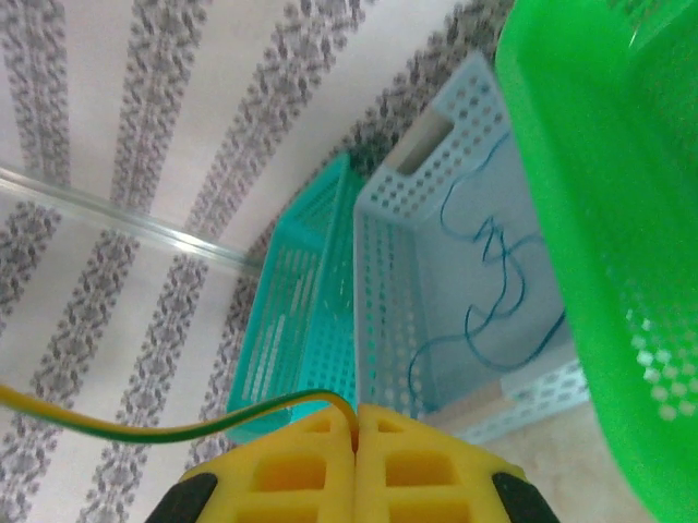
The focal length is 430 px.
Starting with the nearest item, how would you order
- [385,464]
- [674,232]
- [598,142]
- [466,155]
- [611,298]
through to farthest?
1. [385,464]
2. [611,298]
3. [674,232]
4. [598,142]
5. [466,155]

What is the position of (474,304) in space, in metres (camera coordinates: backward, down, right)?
(-0.384, 0.034, 0.112)

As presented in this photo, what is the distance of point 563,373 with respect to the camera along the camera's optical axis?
0.212 meters

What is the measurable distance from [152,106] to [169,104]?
0.087 ft

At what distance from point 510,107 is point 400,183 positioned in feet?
0.666

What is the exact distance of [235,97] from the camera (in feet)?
1.735

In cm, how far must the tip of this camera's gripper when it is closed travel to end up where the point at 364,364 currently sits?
28.0

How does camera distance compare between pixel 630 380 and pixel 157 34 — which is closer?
pixel 630 380

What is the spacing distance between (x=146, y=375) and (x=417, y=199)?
0.574 meters

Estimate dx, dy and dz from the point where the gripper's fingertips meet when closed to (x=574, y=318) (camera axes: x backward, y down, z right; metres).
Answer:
(-0.093, -0.012, 0.098)

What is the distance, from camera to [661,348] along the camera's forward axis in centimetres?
17.8

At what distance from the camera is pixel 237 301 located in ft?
2.887

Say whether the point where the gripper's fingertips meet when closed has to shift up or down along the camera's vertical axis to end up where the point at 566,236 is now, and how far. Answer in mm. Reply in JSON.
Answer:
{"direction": "up", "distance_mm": 49}

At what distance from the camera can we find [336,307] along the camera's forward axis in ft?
1.532

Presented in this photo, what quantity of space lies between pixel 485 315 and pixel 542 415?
10.1cm

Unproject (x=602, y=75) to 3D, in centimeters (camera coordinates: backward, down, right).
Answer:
(-31.3, -14.1, 18.7)

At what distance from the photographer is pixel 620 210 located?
0.229 meters

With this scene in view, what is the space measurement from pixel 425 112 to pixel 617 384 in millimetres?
322

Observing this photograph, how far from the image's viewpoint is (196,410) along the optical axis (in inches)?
30.44

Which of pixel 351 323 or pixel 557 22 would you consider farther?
pixel 351 323

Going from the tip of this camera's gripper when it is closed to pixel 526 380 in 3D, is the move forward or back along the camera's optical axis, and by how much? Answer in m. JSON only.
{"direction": "forward", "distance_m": 0.122}

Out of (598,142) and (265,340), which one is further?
(265,340)

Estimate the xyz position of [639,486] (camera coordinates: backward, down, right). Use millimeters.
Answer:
(-145, 75, 99)

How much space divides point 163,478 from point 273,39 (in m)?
0.691

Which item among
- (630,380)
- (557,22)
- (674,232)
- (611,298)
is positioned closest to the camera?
(630,380)

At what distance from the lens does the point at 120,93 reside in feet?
1.798

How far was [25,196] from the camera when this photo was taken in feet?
2.428
